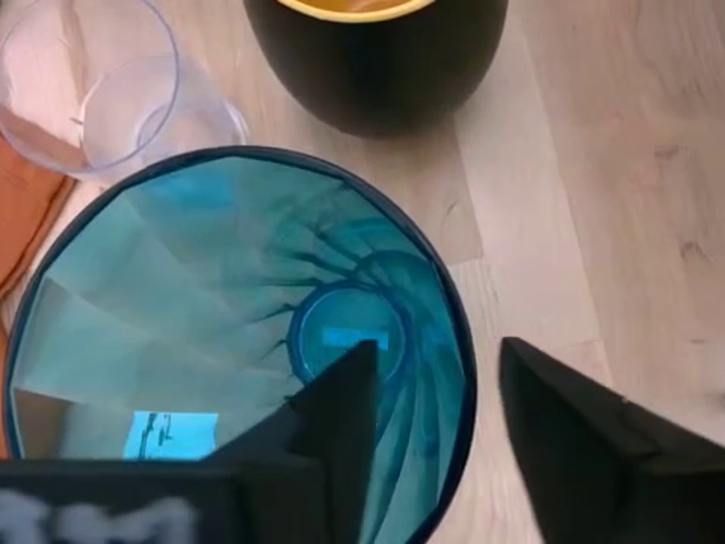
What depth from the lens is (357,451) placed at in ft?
0.248

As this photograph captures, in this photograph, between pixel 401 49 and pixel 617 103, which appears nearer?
pixel 401 49

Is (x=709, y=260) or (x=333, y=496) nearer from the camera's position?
(x=333, y=496)

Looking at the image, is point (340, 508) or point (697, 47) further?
point (697, 47)

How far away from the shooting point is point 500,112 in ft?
0.793

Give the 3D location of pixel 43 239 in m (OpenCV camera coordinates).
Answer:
(-0.172, -0.018, 0.271)

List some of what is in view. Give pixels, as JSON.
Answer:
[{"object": "wall", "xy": [456, 396]}]

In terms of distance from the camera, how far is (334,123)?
8.47 inches

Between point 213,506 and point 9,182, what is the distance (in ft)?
0.987

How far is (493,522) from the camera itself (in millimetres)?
226

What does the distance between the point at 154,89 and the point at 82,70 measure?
45 mm

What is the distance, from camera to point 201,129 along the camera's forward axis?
0.264 metres

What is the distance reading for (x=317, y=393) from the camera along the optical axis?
76mm

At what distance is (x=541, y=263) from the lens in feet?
0.763

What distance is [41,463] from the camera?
0.121 feet

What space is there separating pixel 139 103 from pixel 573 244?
240 millimetres

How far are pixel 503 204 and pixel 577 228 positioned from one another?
0.038m

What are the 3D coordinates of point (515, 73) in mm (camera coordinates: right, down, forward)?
(78, -101, 242)
